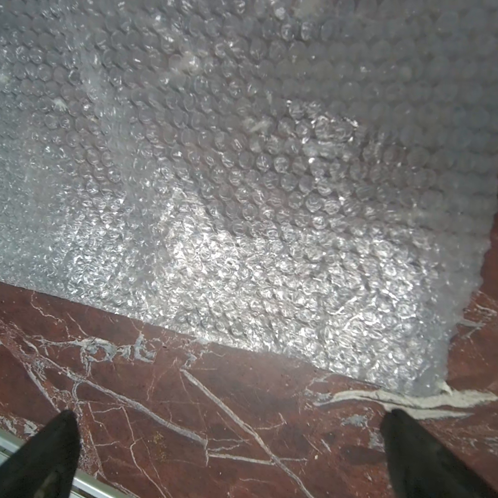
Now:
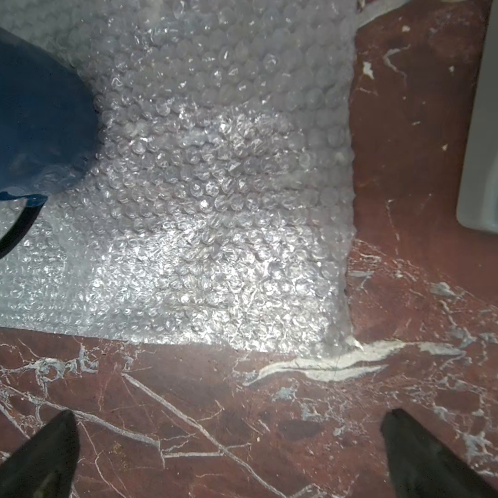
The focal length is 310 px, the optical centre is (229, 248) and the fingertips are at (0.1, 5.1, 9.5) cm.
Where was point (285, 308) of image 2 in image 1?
[384, 341]
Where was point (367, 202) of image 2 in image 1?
out of view
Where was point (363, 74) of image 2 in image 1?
out of view
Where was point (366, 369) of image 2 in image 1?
[450, 413]
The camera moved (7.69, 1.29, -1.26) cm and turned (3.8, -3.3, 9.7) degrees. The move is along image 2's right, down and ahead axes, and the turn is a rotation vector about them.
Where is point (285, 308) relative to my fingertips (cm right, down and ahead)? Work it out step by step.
Match in image 1: (384, 341)
Lens distortion: small
Without the rotation = (384, 341) rotated by (-3.8, 3.3, -9.7) degrees = (427, 337)
Disparity in x = 427 - 285 = 142 px
Pixels from centre = 427 - 229 = 198 px
Depth = (focal length · move right - pixels from centre · move ahead) / disparity = (310 · 7.69 - 198 · (-1.26)) / 142 = (2383.9 - (-249.48)) / 142 = 2633.38 / 142 = 18.5 cm
Right of the camera ≈ 3.4 cm
Down from the camera ≈ 3.3 cm
From the fingertips = (right, down, depth) - fingertips = (3.4, 3.3, 18.5) - (0.1, 5.1, 9.5) = (3.3, -1.8, 9.0) cm
Between the fingers? no
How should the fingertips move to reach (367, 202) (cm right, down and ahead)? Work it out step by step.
Match in image 1: out of view, so can't triangulate
Depth by eye ≈ 16.9 cm
Right of the camera = (x - centre x) · depth / focal length = (367 - 229) · 16.9 / 310 = 7.5 cm
Down from the camera = (y - centre y) · depth / focal length = (202 - 248) · 16.9 / 310 = -2.5 cm
From the fingertips = (right, down, depth) - fingertips = (7.5, -2.5, 16.9) - (0.1, 5.1, 9.5) = (7.4, -7.6, 7.4) cm
Between the fingers? no
